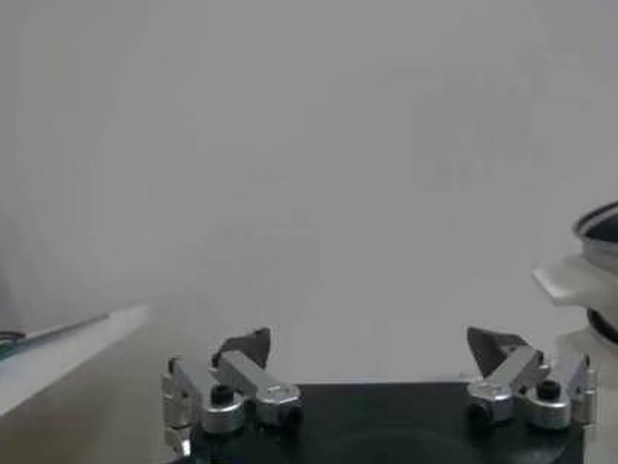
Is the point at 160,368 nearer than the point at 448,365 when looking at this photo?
No

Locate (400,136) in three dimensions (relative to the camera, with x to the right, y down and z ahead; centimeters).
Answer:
(12.4, -12.8, 65.4)

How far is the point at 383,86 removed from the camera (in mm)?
651

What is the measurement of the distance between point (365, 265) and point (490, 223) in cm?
17.8

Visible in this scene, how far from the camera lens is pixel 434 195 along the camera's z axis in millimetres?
654

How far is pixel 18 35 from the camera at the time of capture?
0.74 metres

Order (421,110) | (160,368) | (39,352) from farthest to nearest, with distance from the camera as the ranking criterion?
(160,368) → (421,110) → (39,352)

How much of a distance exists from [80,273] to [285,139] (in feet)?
1.21

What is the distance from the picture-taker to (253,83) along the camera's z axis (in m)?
0.68

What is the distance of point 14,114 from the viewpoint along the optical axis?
75.4 centimetres

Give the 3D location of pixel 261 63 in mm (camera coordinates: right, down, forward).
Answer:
(-65, -232, 678)

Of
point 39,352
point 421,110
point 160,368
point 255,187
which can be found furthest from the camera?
point 160,368

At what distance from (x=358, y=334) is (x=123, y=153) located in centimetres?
42.6

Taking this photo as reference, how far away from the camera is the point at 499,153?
63.3cm

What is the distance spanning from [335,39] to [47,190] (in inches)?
18.88

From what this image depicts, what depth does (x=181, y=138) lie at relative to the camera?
2.330 feet

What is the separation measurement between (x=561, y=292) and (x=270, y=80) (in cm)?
48.9

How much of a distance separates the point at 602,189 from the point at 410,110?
0.27 metres

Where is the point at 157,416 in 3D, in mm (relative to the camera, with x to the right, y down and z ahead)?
(-226, 278, 762)

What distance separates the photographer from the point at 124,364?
76.3cm

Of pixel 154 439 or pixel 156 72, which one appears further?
pixel 154 439

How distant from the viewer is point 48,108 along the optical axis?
29.24 inches

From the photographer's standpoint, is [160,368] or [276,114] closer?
[276,114]
